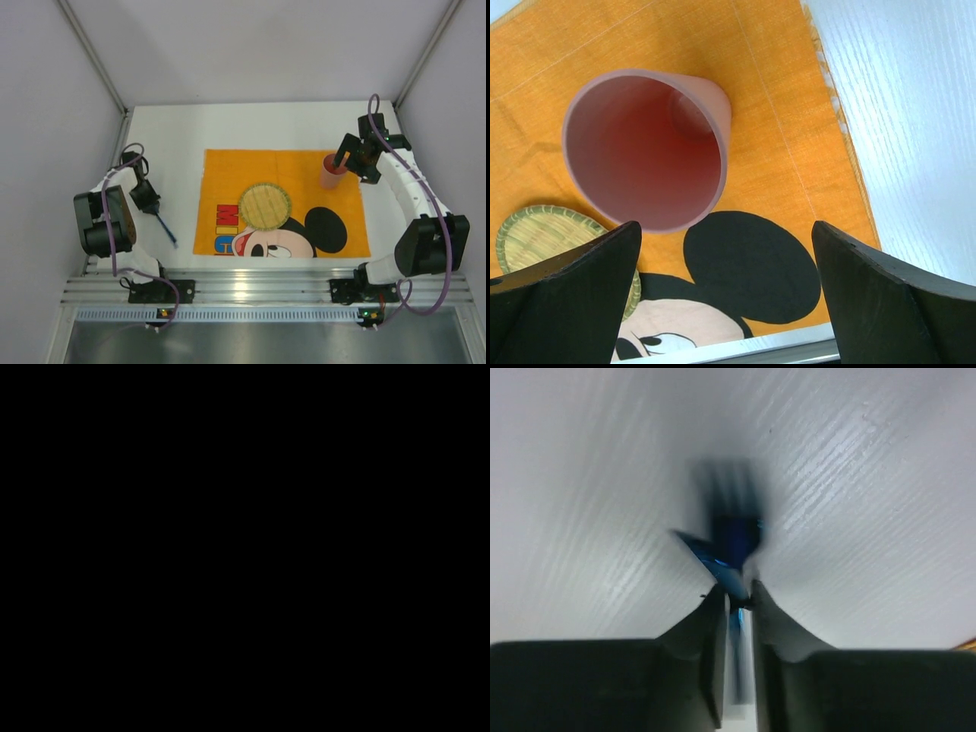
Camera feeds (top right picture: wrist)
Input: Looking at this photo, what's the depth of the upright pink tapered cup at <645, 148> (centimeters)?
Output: That's 21.5 cm.
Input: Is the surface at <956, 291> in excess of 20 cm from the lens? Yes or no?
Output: No.
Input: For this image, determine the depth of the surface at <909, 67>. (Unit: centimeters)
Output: 22.9 cm, roughly.
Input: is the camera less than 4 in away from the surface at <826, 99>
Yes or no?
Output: No.
